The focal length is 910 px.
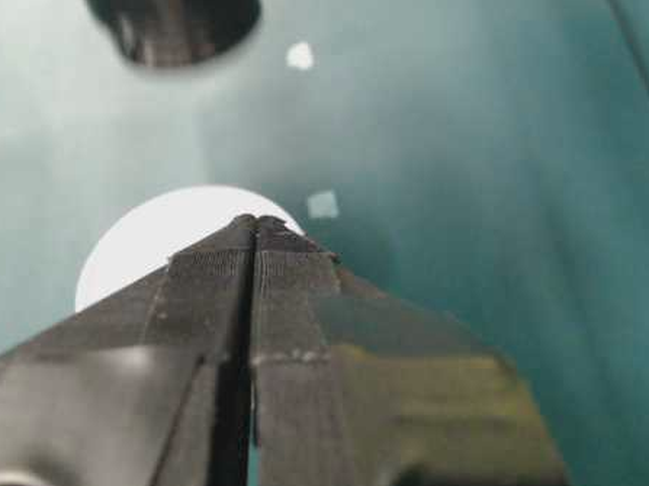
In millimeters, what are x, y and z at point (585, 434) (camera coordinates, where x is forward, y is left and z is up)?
(328, -94, -69)

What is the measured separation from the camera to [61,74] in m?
0.47

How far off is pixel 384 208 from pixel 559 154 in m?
0.08

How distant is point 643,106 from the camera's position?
405 millimetres

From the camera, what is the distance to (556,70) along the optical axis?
1.391 feet

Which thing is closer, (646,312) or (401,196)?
(646,312)

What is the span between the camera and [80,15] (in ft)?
1.64

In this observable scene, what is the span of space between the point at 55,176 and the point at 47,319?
0.262 feet

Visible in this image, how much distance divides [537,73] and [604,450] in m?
0.18

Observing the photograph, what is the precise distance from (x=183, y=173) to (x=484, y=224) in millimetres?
140

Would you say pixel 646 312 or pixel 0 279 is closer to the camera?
pixel 646 312

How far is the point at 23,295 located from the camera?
400mm

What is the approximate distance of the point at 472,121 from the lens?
0.41 meters

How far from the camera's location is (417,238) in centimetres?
38.4

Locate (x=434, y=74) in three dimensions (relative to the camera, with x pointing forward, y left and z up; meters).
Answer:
(0.434, -0.052, 0.080)

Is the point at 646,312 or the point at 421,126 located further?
the point at 421,126

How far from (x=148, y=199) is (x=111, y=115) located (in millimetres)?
61

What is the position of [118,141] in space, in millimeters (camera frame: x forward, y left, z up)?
(441, 100, 50)

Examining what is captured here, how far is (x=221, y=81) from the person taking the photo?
0.45m

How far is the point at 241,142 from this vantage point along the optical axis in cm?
42.8

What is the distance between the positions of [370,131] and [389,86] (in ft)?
0.09
